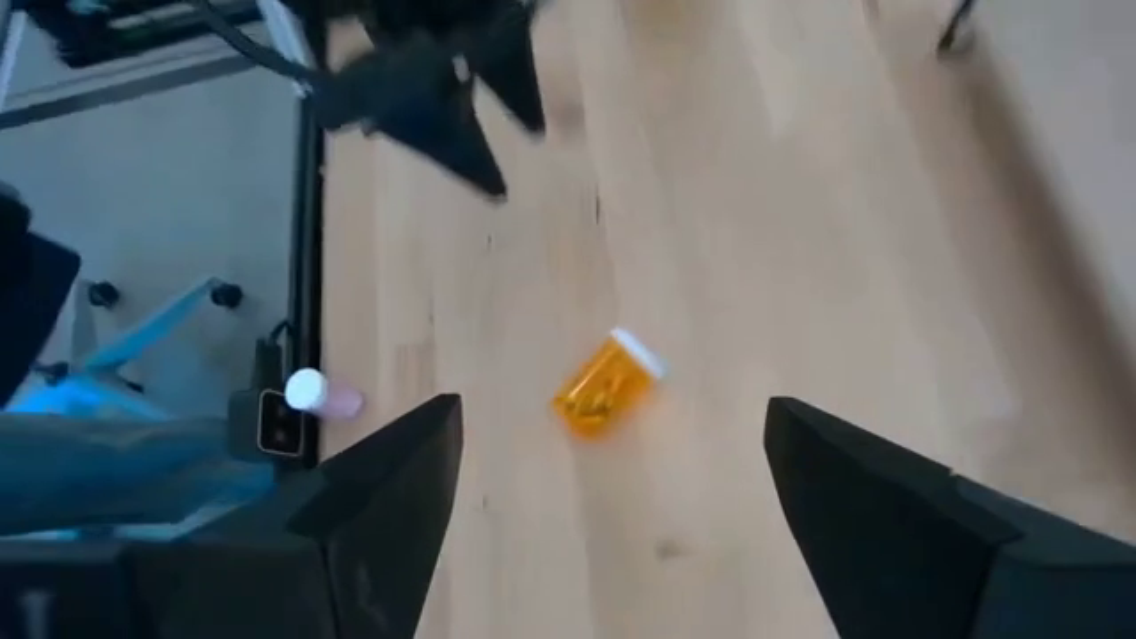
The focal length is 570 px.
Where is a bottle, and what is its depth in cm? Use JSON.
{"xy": [604, 384], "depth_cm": 38.5}
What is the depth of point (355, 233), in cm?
48.2
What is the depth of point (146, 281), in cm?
154.3
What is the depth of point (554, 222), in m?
0.45
